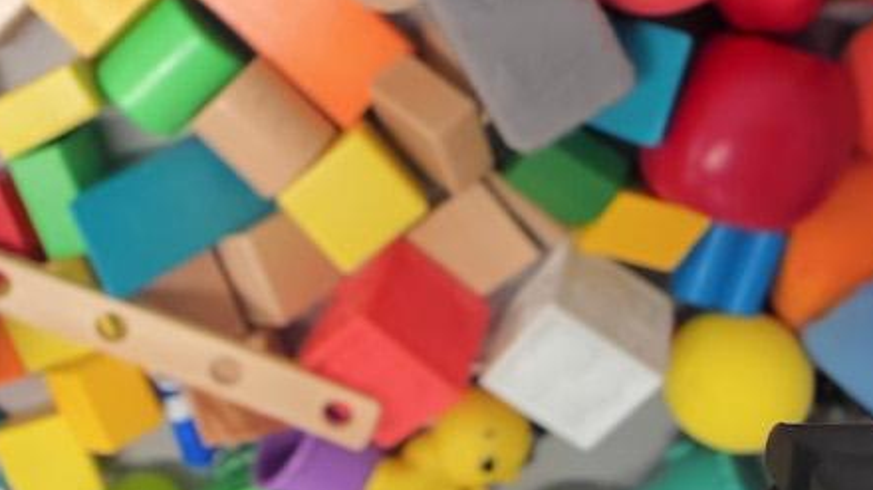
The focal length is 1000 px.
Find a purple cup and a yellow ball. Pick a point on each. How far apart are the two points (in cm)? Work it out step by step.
Purple cup: pixel (310, 469), depth ≈ 43.2 cm
Yellow ball: pixel (739, 379), depth ≈ 42.1 cm
Gap in the image plane ≈ 18.4 cm
Depth gap = 43.2 - 42.1 = 1.1 cm
Total distance = sqrt(gap in the image plane^2 + depth gap^2) = sqrt(18.4^2 + 1.1^2) = 18.4 cm
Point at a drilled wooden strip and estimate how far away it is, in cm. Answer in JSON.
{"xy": [58, 304], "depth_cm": 42.3}
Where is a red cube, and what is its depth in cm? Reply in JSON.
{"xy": [399, 336], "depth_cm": 40.5}
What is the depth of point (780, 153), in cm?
37.2
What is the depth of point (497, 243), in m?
0.441
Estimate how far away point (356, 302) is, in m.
0.416
